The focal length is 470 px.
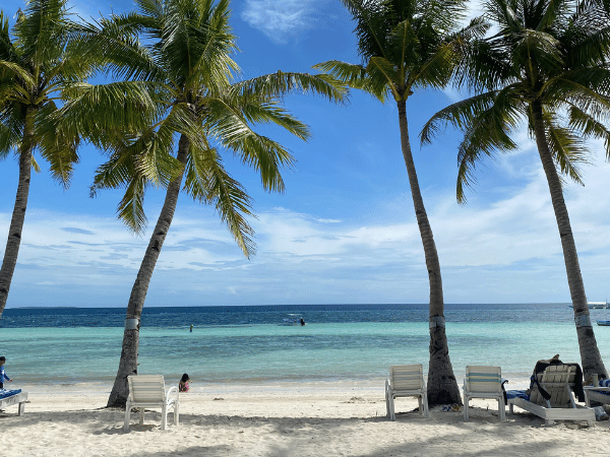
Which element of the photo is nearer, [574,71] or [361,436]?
[361,436]

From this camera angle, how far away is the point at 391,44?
9.08m

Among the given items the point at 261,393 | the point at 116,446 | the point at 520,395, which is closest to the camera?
the point at 116,446

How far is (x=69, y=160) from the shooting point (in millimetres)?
11952

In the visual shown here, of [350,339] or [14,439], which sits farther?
[350,339]

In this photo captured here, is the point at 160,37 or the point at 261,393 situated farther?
the point at 261,393

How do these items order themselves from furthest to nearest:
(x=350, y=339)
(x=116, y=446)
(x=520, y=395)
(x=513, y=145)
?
(x=350, y=339) → (x=513, y=145) → (x=520, y=395) → (x=116, y=446)

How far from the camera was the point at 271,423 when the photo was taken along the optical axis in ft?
23.4

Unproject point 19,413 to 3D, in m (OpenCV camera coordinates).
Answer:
(-4.75, 3.10, 8.11)

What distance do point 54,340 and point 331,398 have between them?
32.2m

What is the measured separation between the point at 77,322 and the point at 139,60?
76660 millimetres

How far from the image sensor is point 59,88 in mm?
10440

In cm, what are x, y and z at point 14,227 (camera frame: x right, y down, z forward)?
(-596, -1, 1001)

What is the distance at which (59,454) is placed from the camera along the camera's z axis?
18.2 feet

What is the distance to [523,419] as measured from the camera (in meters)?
7.09

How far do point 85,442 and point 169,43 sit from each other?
21.9 feet

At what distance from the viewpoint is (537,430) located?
6267 millimetres

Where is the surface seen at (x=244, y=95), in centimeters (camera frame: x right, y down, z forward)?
(-130, -287, 1022)

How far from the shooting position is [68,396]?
14.5m

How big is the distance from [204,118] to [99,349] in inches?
1002

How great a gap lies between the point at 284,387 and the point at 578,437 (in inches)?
454

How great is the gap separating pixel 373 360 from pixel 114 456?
61.7ft

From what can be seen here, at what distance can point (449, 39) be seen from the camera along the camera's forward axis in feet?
30.7
